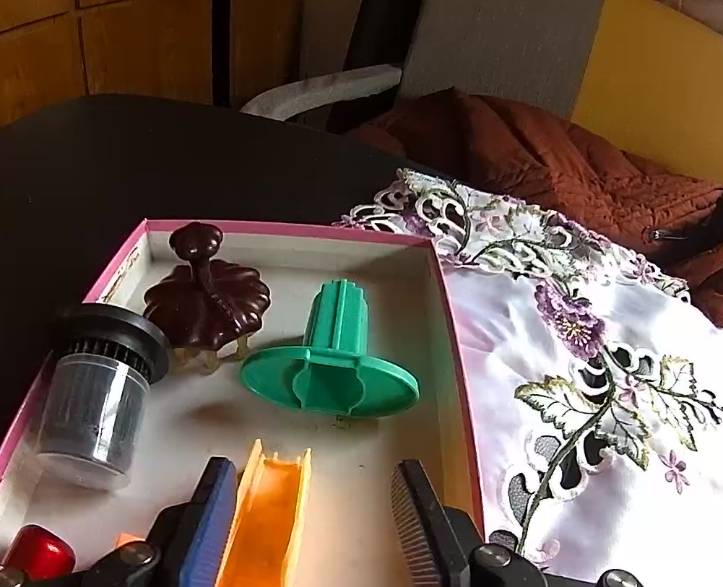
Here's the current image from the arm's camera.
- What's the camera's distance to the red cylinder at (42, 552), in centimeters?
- Depth: 10.5 centimeters.
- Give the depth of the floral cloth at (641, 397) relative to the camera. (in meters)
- Looks like 0.239 meters.
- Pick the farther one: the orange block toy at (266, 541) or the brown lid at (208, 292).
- I think the brown lid.
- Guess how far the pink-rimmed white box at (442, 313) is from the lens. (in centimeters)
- Roughly 22.7 centimeters.
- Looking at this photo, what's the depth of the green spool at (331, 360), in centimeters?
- About 17.8 centimeters from the camera.
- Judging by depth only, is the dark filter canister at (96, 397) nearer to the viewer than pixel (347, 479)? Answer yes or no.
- yes
